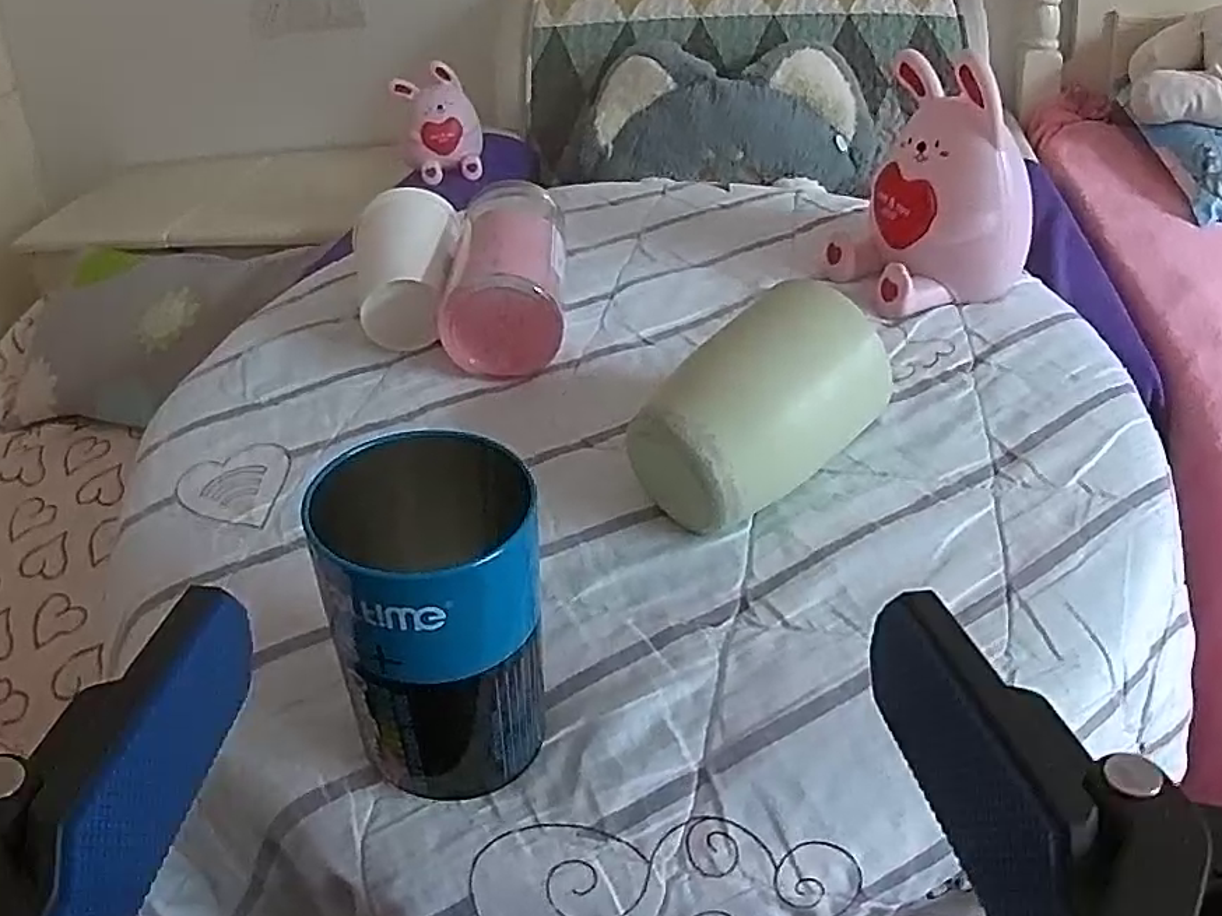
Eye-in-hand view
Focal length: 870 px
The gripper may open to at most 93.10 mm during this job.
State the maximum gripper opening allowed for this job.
93.10 mm
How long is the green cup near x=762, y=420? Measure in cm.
12.3 cm
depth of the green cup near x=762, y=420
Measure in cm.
33.4 cm
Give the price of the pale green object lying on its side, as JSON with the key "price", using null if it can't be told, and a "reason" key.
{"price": null, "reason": "The price can't be told from the photo."}
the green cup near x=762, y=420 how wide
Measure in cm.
7.3 cm
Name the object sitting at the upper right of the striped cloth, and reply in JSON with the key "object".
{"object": "pink rabbit figure with a red heart"}
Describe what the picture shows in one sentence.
Two gripper fingers reach over a surface covered with a white striped cloth, holding a blue and black tin, a pale green container on its side, a white cup, a pink jar and pink rabbit figures, with a grey furry cushion behind.
